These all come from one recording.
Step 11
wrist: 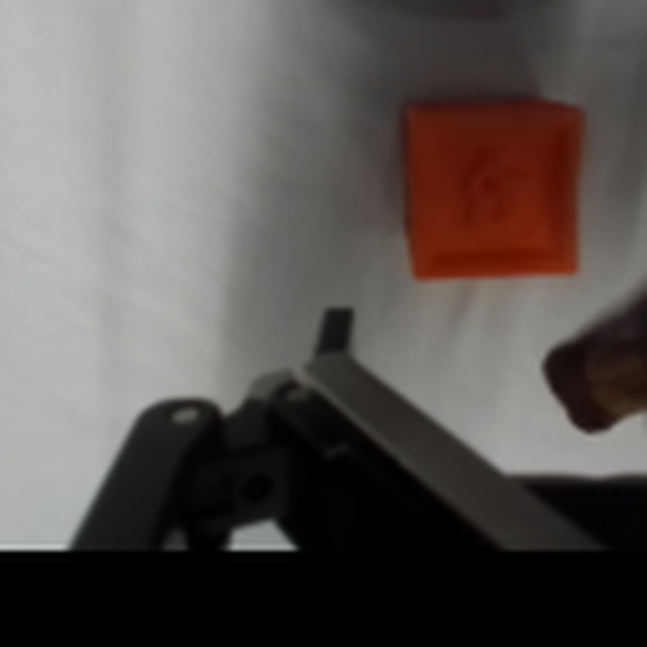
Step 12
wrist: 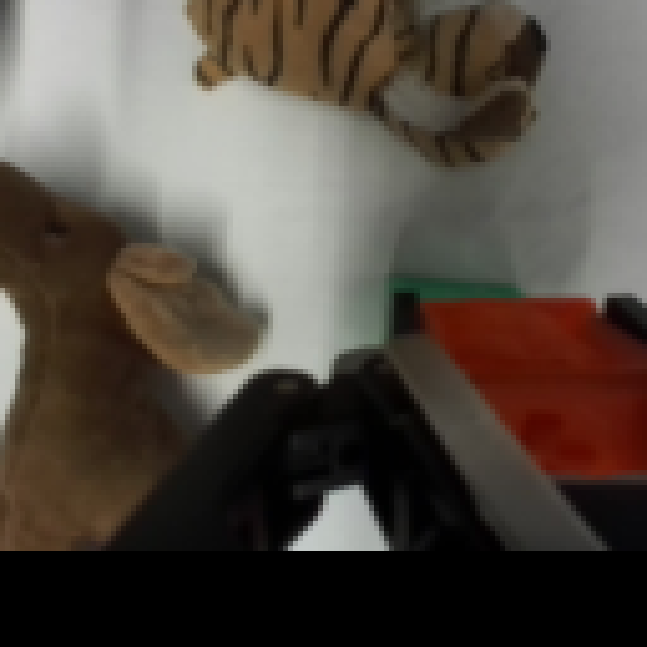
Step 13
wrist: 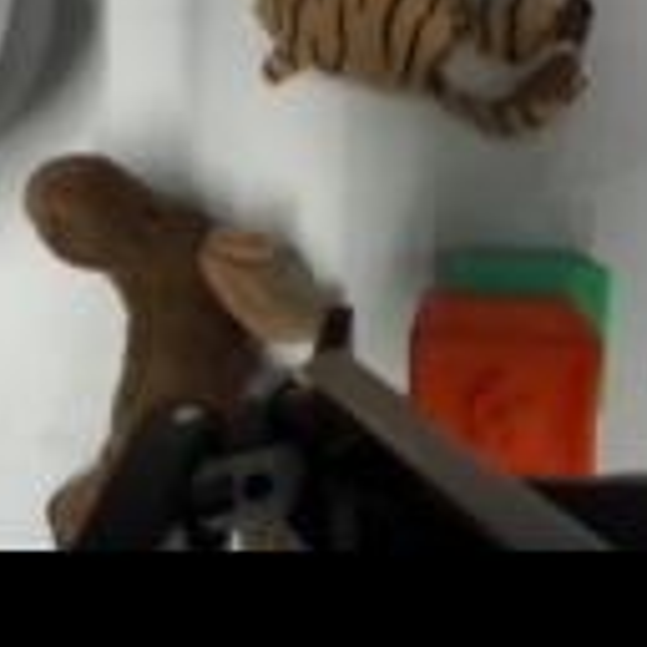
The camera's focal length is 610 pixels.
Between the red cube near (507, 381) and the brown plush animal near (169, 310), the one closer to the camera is the red cube.
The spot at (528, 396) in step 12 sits 0.117 m from the camera.
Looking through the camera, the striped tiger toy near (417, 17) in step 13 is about 0.193 m away.
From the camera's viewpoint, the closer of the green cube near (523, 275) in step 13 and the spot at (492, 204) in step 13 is the green cube near (523, 275) in step 13.
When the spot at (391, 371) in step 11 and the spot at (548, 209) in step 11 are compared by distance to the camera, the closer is the spot at (548, 209) in step 11.
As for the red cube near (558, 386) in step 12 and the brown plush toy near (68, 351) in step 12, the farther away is the brown plush toy.
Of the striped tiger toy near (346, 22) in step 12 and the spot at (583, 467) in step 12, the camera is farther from the striped tiger toy near (346, 22) in step 12.
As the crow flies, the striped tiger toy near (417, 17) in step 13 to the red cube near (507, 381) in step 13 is 0.123 m.
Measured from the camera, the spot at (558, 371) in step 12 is 0.117 m away.
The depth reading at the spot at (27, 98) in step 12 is 0.255 m.
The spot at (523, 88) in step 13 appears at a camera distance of 0.192 m.
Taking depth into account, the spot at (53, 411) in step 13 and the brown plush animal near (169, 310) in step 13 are 0.115 m apart.
